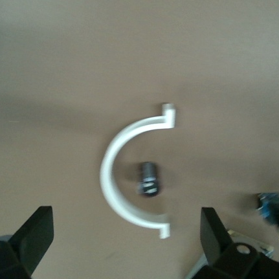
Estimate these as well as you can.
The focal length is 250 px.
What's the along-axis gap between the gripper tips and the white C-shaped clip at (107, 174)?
16.9 centimeters
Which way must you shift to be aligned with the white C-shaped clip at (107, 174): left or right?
left
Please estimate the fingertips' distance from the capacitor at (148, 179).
15.0 centimeters
